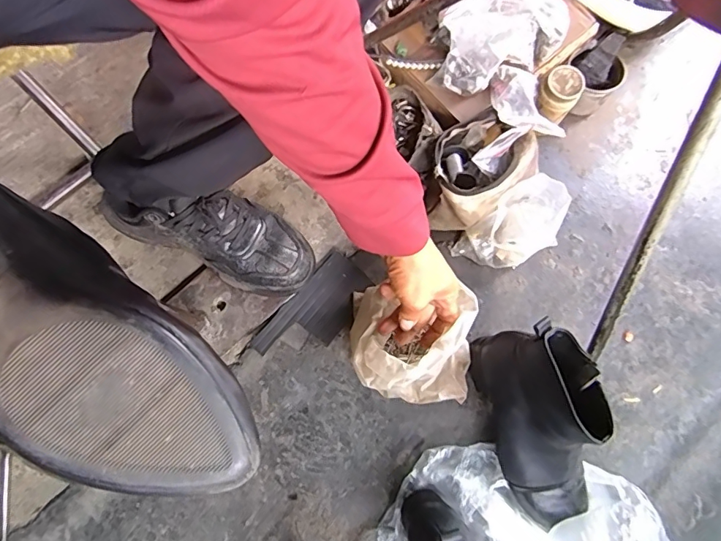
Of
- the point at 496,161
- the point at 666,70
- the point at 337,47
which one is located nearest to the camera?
the point at 337,47

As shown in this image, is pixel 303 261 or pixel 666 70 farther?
pixel 666 70

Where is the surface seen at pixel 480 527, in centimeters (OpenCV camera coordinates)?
(12.6, 27.3, 51.3)

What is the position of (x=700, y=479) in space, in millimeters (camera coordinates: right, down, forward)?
(395, 242, 572)

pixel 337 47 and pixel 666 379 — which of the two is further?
pixel 666 379

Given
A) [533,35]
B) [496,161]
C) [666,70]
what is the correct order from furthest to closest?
[666,70]
[533,35]
[496,161]

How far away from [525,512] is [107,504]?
1.530ft

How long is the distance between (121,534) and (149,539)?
0.032m

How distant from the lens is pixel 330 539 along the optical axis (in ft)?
1.746

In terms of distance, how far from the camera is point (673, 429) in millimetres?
577

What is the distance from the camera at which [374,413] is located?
56.4 centimetres

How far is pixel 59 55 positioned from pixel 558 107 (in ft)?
1.774

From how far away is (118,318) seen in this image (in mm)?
197

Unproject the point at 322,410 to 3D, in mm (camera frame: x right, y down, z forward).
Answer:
(-47, 167, 562)

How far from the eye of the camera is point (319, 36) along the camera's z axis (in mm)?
244

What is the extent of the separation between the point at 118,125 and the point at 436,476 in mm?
598

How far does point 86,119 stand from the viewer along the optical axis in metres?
0.604

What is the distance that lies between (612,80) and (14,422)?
71.1 centimetres

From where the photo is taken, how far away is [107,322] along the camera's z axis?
0.197 m

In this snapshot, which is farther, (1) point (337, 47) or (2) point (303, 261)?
(2) point (303, 261)

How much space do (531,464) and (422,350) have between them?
0.166 metres

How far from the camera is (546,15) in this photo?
562 millimetres

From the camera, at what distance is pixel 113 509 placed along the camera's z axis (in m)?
0.524
